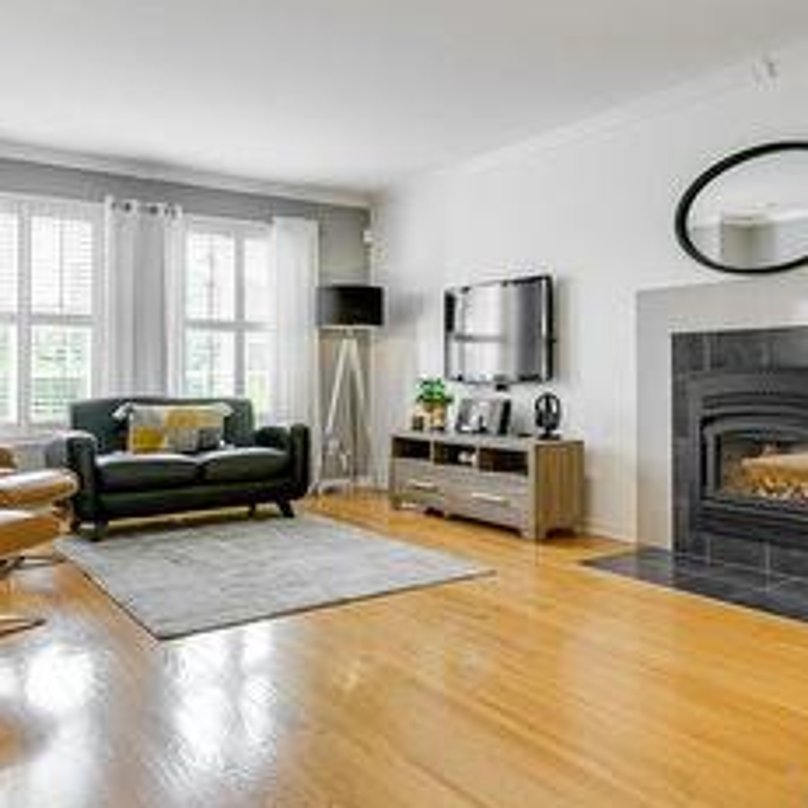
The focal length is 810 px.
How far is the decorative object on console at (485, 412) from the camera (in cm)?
544.3
